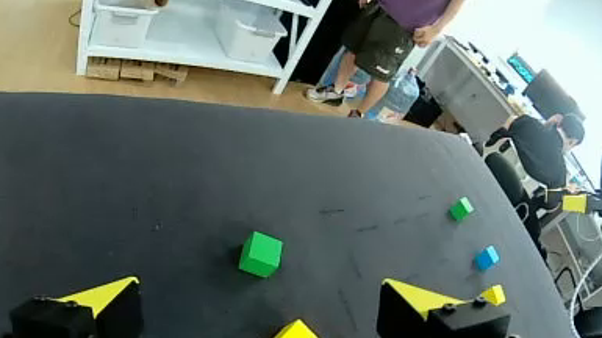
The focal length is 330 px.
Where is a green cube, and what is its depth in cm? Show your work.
Location: (263, 251)
Opposite edges: (254, 274), (268, 236)
Span in pixels = sqrt((268 - 254)^2 + (274 - 236)^2) = 40 px
Physical span ≈ 3.9 cm
Distance from the camera = focal length * physical span / span in pixels = 330 * 3.9 / 40 = 32.2 cm
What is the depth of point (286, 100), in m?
1.886
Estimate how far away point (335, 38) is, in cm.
184.1
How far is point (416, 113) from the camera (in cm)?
216.8
